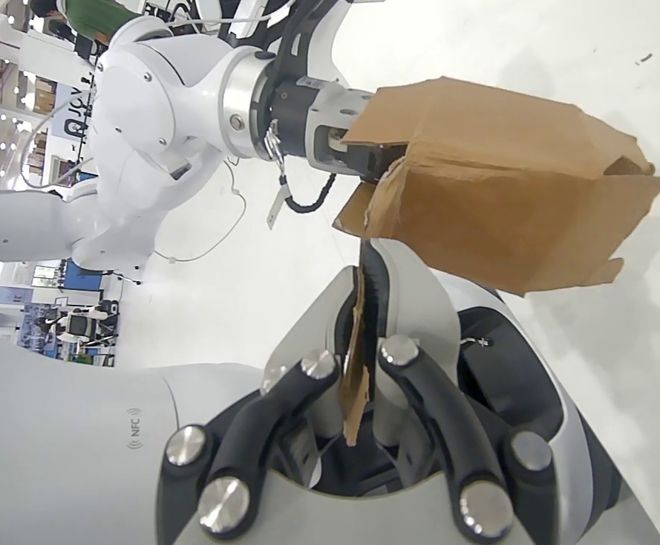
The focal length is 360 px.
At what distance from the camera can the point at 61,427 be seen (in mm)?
299

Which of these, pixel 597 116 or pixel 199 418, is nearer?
pixel 597 116

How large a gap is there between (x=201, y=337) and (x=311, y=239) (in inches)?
54.81

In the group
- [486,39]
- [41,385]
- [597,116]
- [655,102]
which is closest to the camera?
[655,102]

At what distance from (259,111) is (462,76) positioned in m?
0.273

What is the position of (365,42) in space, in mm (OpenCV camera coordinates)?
(60, -359, 537)

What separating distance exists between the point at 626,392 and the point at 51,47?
613.2 cm

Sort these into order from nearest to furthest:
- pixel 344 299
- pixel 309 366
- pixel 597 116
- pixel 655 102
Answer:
1. pixel 309 366
2. pixel 344 299
3. pixel 655 102
4. pixel 597 116

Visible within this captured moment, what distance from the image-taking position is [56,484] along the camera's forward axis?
0.904 ft

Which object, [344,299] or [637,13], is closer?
[344,299]

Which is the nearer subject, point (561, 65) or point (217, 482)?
point (217, 482)

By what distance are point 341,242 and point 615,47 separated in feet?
3.534

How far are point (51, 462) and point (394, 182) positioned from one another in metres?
0.338

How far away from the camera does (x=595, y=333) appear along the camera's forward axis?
257 mm

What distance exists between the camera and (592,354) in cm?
25.6

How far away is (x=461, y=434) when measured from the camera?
6.6 centimetres

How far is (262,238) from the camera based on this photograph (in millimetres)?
1894

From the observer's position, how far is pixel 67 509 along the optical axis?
0.900ft

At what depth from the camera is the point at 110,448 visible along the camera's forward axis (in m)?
0.309

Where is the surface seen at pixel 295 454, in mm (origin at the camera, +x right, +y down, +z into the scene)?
(-7, 40, 79)

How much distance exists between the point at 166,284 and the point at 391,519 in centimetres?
361.2

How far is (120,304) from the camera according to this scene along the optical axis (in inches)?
202.66

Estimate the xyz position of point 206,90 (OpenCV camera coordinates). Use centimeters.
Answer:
(-8.0, -12.2, 23.6)
